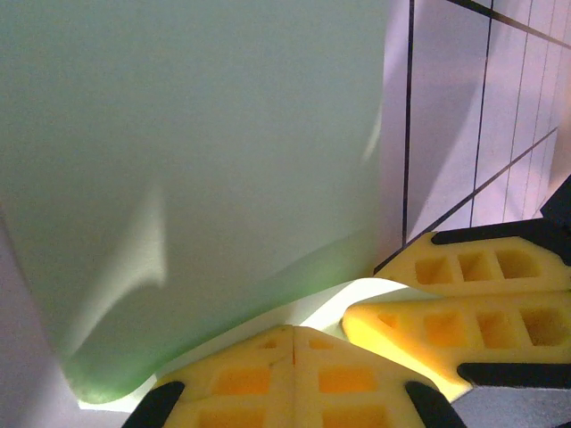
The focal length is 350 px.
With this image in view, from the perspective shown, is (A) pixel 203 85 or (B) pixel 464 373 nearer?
(A) pixel 203 85

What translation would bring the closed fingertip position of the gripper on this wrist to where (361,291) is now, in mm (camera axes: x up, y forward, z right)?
(11, 16, 23)

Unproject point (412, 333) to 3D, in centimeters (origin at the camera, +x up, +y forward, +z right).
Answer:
(-3.3, 10.0, 3.6)

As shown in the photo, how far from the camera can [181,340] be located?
73 millimetres

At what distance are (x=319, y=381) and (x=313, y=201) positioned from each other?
4.7cm

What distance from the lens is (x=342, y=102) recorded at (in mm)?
101

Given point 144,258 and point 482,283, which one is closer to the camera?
point 144,258

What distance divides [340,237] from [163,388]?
0.068 metres

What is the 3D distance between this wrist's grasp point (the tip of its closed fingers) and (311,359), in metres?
0.022

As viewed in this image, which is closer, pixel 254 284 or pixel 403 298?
pixel 254 284

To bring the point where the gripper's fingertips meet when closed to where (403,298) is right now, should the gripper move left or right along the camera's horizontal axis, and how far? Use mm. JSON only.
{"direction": "right", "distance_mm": 35}

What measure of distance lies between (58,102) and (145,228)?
0.024 meters

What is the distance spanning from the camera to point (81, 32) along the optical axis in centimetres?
5.1

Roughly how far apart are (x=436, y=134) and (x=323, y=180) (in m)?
0.085

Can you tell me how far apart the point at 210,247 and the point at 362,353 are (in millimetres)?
40

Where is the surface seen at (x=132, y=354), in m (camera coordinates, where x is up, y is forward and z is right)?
(-0.026, 0.065, -0.028)

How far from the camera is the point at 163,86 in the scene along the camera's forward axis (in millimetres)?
61

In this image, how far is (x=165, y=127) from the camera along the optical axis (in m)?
0.063

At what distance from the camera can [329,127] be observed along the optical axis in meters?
0.098

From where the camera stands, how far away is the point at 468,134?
193 mm

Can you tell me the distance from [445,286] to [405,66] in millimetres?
78

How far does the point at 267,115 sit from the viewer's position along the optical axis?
8.0 cm

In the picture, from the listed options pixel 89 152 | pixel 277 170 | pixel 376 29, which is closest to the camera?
pixel 89 152

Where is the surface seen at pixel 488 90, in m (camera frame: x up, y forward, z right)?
(0.074, 0.207, 0.121)

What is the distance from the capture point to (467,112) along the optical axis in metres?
0.186

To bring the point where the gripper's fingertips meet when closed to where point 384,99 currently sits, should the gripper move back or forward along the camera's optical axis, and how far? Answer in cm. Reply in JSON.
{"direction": "forward", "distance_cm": 2.5}

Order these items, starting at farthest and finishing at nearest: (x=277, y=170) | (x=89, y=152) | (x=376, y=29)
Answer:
(x=376, y=29)
(x=277, y=170)
(x=89, y=152)
